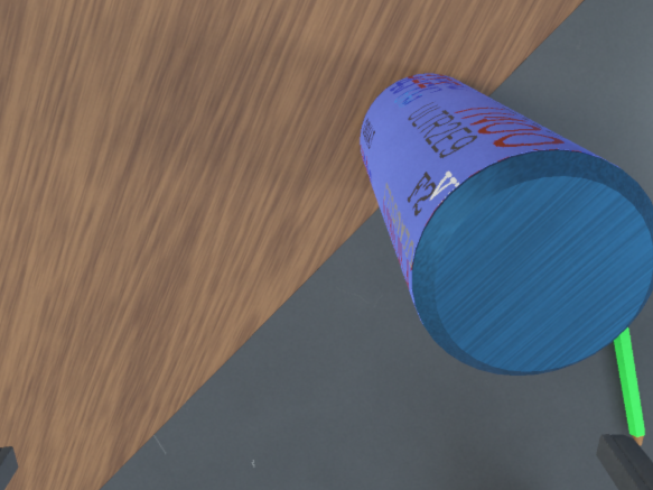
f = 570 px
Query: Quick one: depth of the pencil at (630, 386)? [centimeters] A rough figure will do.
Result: 29cm
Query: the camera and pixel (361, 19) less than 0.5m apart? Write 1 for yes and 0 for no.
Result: 1
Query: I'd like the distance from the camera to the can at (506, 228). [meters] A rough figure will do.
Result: 0.11m
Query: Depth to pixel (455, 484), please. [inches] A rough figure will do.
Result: 13in
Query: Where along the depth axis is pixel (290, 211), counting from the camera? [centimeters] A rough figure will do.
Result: 25cm
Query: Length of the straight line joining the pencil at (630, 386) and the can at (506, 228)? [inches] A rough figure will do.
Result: 9in
